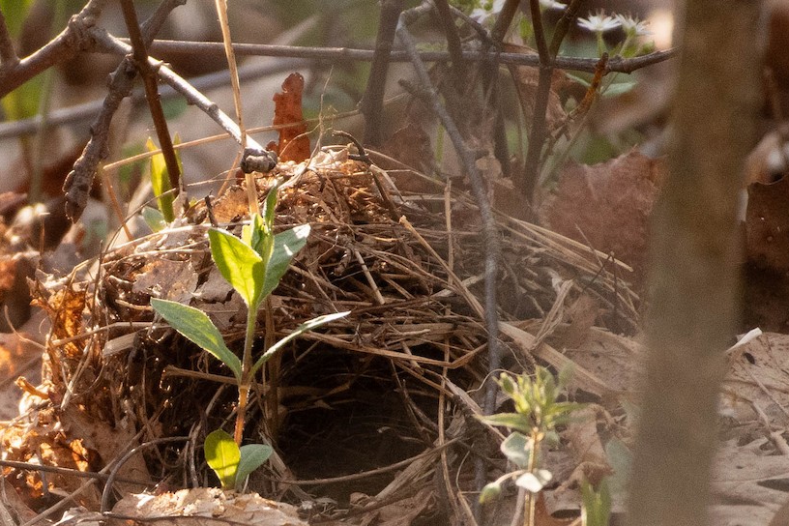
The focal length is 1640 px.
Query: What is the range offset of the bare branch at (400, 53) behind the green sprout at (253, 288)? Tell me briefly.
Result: 0.145 metres farther.
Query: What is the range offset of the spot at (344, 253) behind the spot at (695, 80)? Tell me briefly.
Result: 0.235 metres farther.
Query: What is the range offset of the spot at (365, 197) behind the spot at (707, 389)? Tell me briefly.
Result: 0.247 metres farther.
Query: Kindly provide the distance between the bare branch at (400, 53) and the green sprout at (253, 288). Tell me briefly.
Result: That's roughly 0.183 metres.
